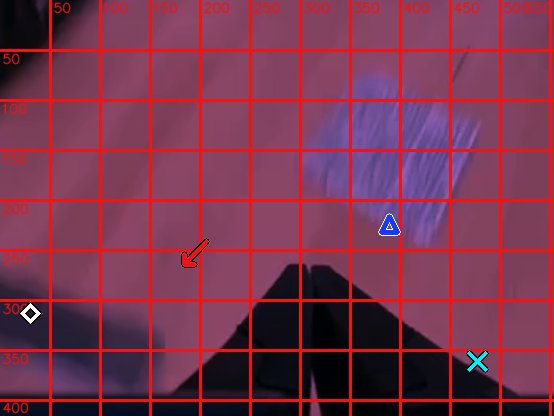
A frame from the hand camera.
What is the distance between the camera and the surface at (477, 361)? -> Roughly 25.0 centimetres
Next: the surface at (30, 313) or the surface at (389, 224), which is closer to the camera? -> The surface at (30, 313)
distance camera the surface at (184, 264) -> Roughly 25.2 centimetres
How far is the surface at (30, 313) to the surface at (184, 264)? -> Roughly 7.3 centimetres
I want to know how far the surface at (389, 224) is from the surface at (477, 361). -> Roughly 7.9 centimetres
